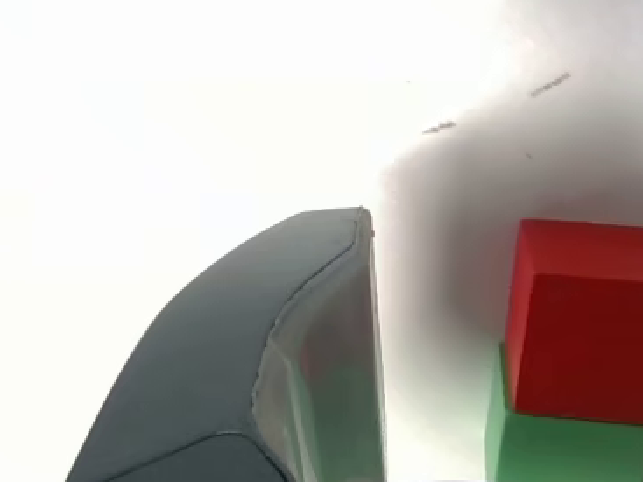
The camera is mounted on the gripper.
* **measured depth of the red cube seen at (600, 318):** 15.8cm.
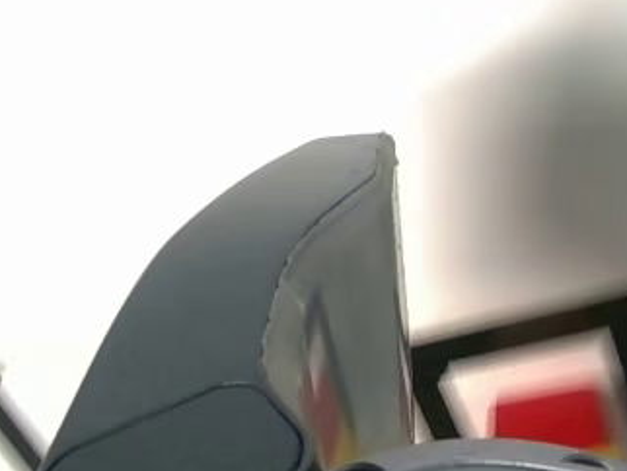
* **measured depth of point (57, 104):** 26.7cm.
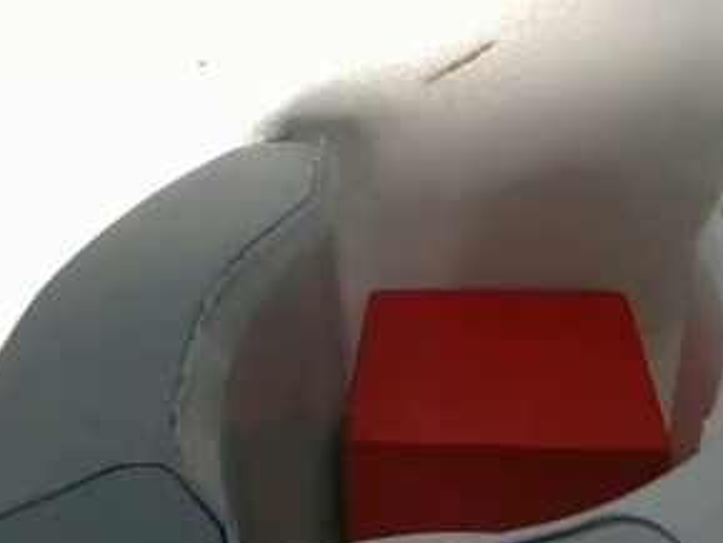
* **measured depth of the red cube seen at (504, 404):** 12.7cm.
